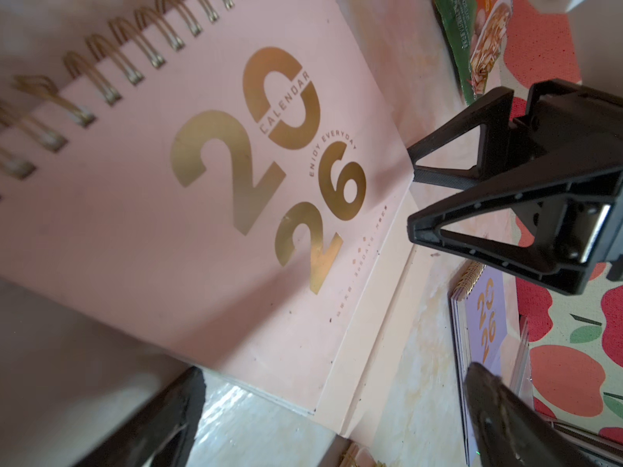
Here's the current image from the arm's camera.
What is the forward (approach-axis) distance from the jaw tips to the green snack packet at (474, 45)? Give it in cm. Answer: 24.3 cm
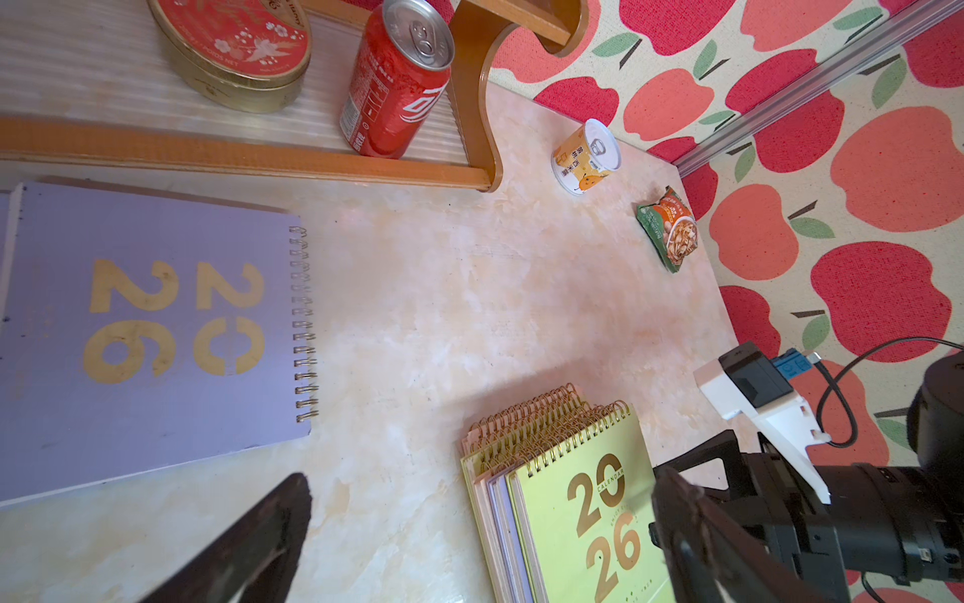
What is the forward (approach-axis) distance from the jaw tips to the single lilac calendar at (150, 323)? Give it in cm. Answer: 10.2 cm
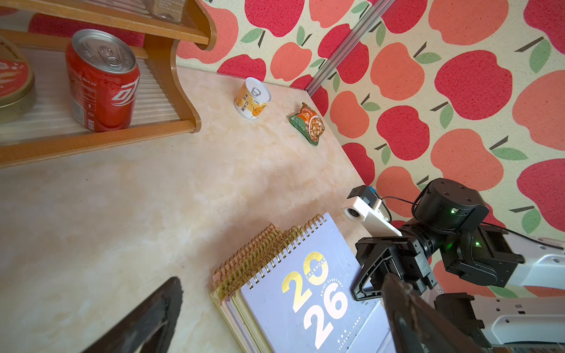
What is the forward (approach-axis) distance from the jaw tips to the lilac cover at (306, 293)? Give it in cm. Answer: 9.3 cm
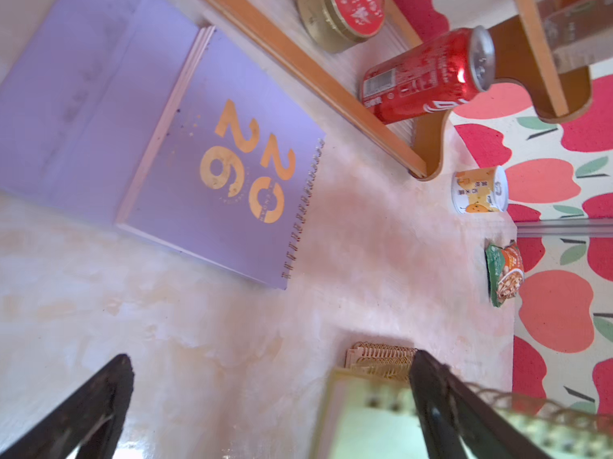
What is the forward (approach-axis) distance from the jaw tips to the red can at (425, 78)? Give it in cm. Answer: 22.1 cm
